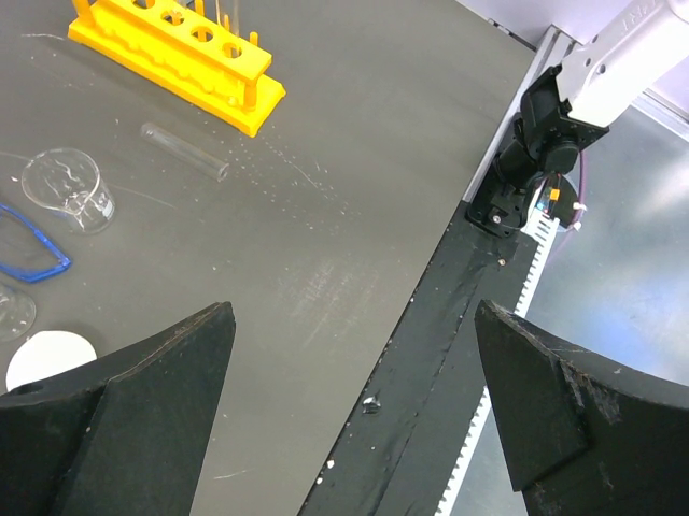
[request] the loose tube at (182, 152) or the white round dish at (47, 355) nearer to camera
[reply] The white round dish is closer to the camera.
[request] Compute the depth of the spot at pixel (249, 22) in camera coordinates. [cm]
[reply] 53.9 centimetres or so.
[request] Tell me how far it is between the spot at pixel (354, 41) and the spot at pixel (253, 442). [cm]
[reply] 51.1 centimetres
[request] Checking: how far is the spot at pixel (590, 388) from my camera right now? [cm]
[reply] Looks like 7.6 centimetres.
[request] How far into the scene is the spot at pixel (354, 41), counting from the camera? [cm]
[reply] Looks like 57.1 centimetres.
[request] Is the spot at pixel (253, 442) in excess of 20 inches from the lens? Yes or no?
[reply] No.
